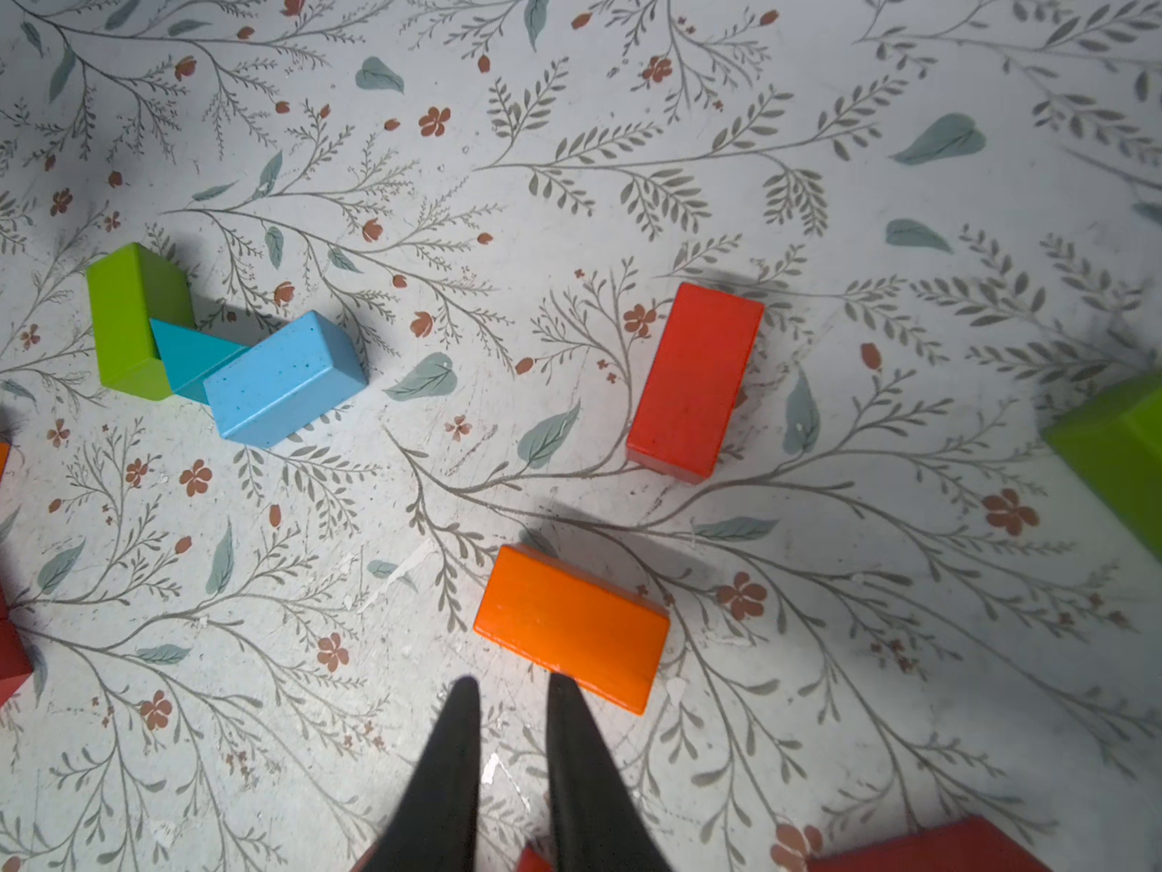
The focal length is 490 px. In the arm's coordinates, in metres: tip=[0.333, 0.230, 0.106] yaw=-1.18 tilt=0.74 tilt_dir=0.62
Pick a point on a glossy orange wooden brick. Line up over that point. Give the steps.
Glossy orange wooden brick: pixel (570, 627)
Where the gripper would land: (561, 649)
Gap right in the image ≈ 0.003 m
Gap up in the image ≈ 0.006 m
Image right, in the arm's axes = (cos(yaw), sin(yaw)) = (cos(-1.18), sin(-1.18)) = (0.381, -0.925)
Image up, in the arm's axes = (-sin(yaw), cos(yaw)) = (0.925, 0.381)
Move = gap right × image right + gap up × image up = 0.003 × (0.381, -0.925) + 0.006 × (0.925, 0.381) = (0.007, 0.000) m
New position = tip + move = (0.333, 0.230) + (0.007, 0.000) = (0.340, 0.230) m
Length of the move = √(0.007² + 0.000²) = 0.007 m
Lined up already (within 0.02 m)? 0.007 < 0.02, so yes
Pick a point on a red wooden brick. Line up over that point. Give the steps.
Red wooden brick: pixel (696, 381)
Where the gripper would land: (561, 649)
Gap right in the image ≈ 0.048 m
Gap up in the image ≈ 0.082 m
Image right, in the arm's axes = (cos(yaw), sin(yaw)) = (cos(-1.18), sin(-1.18)) = (0.381, -0.925)
Image up, in the arm's axes = (-sin(yaw), cos(yaw)) = (0.925, 0.381)
Move = gap right × image right + gap up × image up = 0.048 × (0.381, -0.925) + 0.082 × (0.925, 0.381) = (0.094, -0.013) m
New position = tip + move = (0.333, 0.230) + (0.094, -0.013) = (0.427, 0.217) m
Length of the move = √(0.094² + (-0.013)²) = 0.095 m
Lined up already (within 0.02 m)? 0.095 ≥ 0.02, so no
